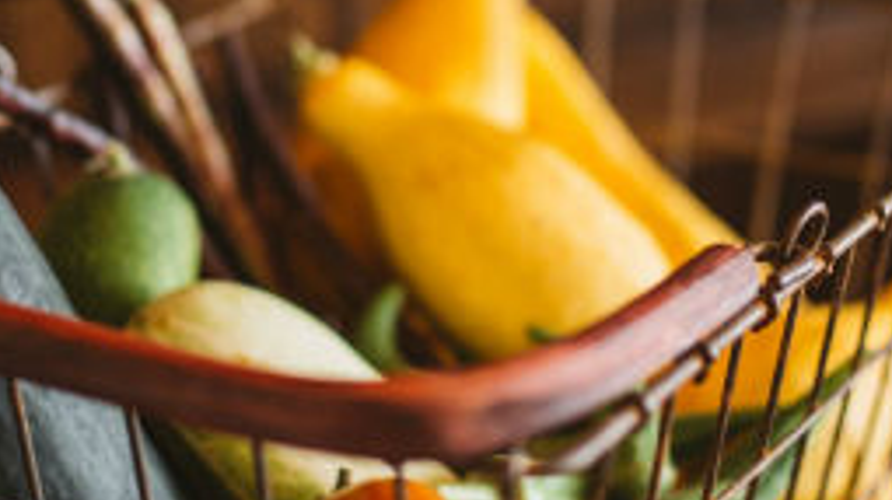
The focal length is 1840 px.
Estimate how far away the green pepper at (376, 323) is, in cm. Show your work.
Edge pixels: (389, 282), (391, 374)
Real size ≈ 3.1 cm
Apparent size = √((391 - 389)² + (374 - 282)²) = 92 px
Depth = focal length × real size / apparent size = 1840 × 3.1 / 92 = 62.0 cm
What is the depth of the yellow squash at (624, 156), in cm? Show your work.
Edge pixels: (527, 11), (734, 244)
Real size ≈ 13.0 cm
Apparent size = √((734 - 527)² + (244 - 11)²) = 312 px
Depth = focal length × real size / apparent size = 1840 × 13.0 / 312 = 76.7 cm
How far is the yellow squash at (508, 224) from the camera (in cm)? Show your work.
Edge pixels: (309, 51), (589, 330)
Real size ≈ 13.8 cm
Apparent size = √((589 - 309)² + (330 - 51)²) = 395 px
Depth = focal length × real size / apparent size = 1840 × 13.8 / 395 = 64.3 cm
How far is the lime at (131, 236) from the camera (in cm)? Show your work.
Edge pixels: (109, 145), (195, 283)
Real size ≈ 4.9 cm
Apparent size = √((195 - 109)² + (283 - 145)²) = 163 px
Depth = focal length × real size / apparent size = 1840 × 4.9 / 163 = 55.3 cm
